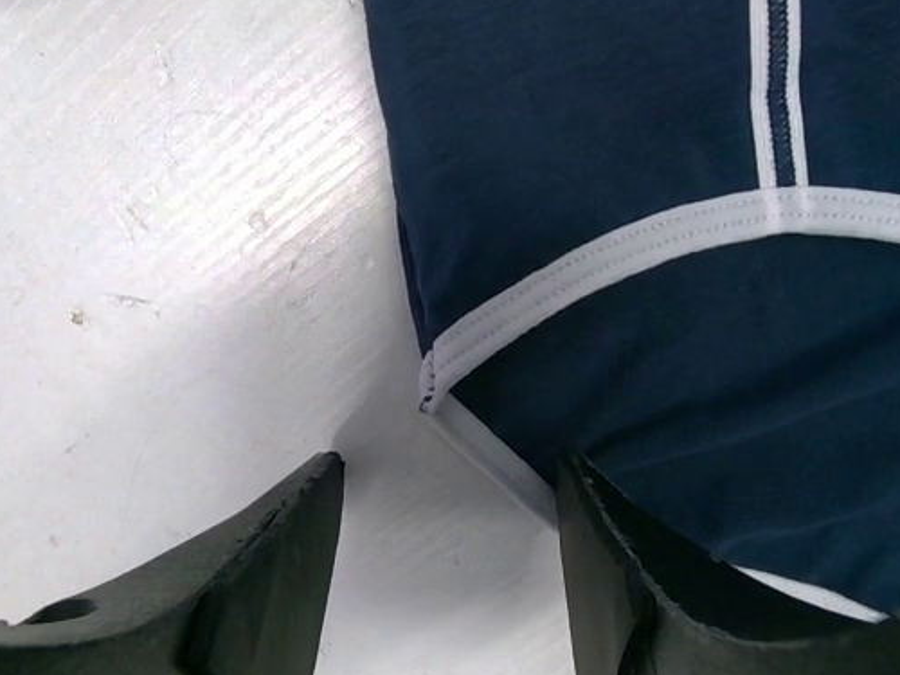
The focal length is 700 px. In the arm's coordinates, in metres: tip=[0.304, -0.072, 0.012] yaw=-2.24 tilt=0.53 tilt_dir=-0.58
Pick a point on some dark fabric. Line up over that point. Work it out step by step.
Dark fabric: pixel (828, 409)
Going straight down, the gripper lands at: (453, 453)
Error right in the picture ≈ 0.078 m
Error up in the picture ≈ 0.012 m
Picture right, in the arm's axes = (cos(yaw), sin(yaw)) = (cos(-2.24), sin(-2.24)) = (-0.620, -0.784)
Picture up, in the arm's axes = (-sin(yaw), cos(yaw)) = (0.784, -0.620)
Move = error right * picture right + error up * picture up = 0.078 * (-0.620, -0.784) + 0.012 * (0.784, -0.620) = (-0.039, -0.069) m
New position = tip + move = (0.304, -0.072) + (-0.039, -0.069) = (0.265, -0.141) m
Length of the move = sqrt((-0.039)^2 + (-0.069)^2) = 0.079 m
Lined up before the move (within 0.02 m)? 0.079 >= 0.02, so no
